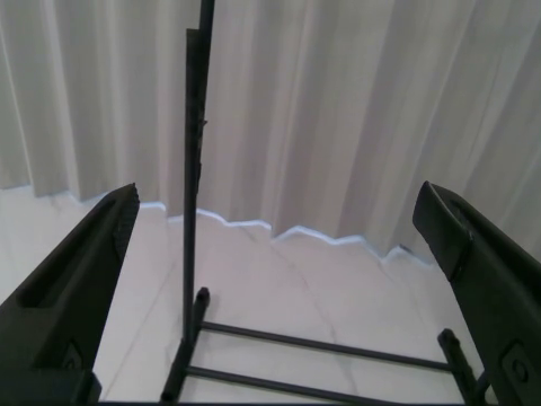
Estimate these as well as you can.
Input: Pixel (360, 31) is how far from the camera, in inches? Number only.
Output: 43.7
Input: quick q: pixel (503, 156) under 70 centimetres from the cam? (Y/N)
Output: N.
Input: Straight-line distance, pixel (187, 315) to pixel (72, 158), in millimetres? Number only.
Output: 856
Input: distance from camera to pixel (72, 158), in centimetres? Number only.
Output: 132.2
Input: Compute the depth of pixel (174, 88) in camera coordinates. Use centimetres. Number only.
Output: 120.3
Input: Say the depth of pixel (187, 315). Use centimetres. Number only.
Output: 82.5
